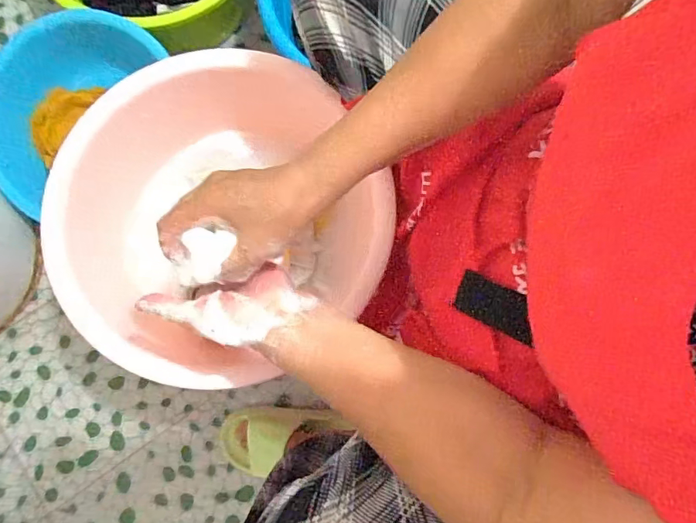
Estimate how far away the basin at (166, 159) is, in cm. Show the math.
Endpoints: (41, 219), (394, 219)
Actual size ≈ 44.5 cm
Size in pixels = 394 - 41 = 353 px
Focal length ≈ 460 px
Depth = focal length * actual size / size in pixels = 460 * 44.5 / 353 = 58.0 cm
